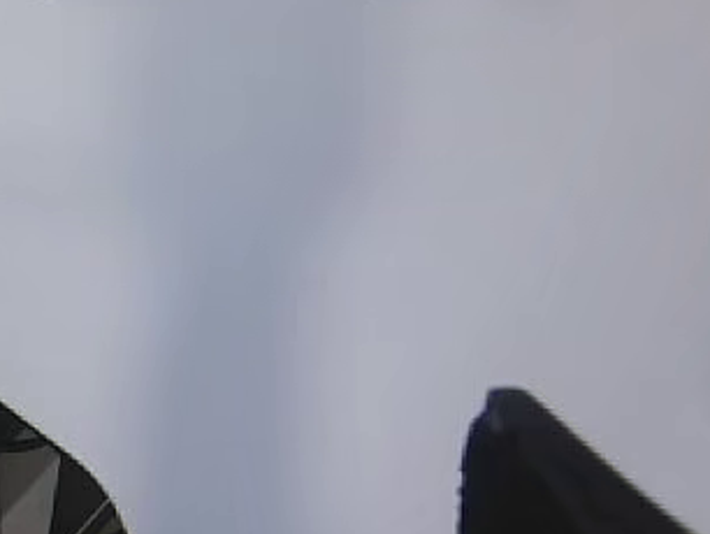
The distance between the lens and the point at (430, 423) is 0.344 m.
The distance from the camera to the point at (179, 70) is 0.322 m.
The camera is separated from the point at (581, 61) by 0.333 m.
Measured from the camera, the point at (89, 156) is 0.322 m away.
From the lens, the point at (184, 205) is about 0.327 m away.
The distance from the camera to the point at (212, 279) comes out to 0.331 m.
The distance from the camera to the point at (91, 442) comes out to 0.335 m.
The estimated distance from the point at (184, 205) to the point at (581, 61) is 0.121 m.
